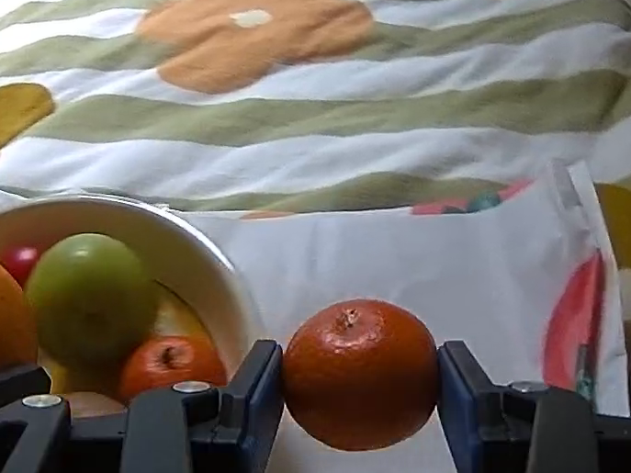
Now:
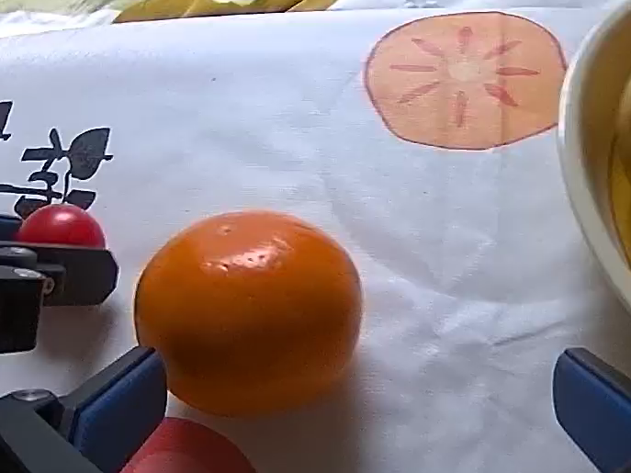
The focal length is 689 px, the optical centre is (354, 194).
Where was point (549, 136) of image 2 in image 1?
out of view
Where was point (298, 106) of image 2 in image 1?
out of view
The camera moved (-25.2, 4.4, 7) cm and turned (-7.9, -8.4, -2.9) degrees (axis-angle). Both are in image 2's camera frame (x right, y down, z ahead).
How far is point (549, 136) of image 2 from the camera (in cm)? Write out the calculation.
Match in image 1: out of view, so can't triangulate
Estimated depth ≈ 23.9 cm
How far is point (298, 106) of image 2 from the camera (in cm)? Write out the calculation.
Match in image 1: out of view, so can't triangulate
Estimated depth ≈ 26.6 cm
